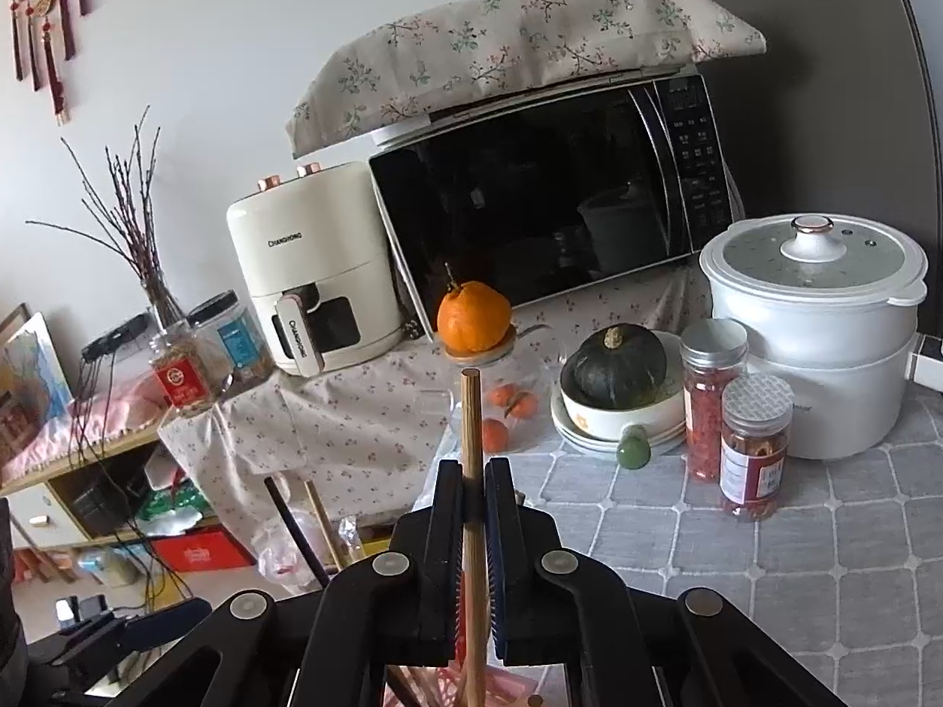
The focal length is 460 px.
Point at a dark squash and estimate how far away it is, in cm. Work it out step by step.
Pixel: (617, 370)
Endpoints: (614, 325), (614, 409)
Size in the image = 409 - 325 = 84 px
True size ≈ 8.4 cm
Depth = focal length · true size / size in the image = 460 · 8.4 / 84 = 46.0 cm
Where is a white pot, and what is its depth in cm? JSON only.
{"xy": [826, 295], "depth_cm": 26.9}
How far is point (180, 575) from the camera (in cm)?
89.3
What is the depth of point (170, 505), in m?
0.728
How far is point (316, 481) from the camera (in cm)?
68.5
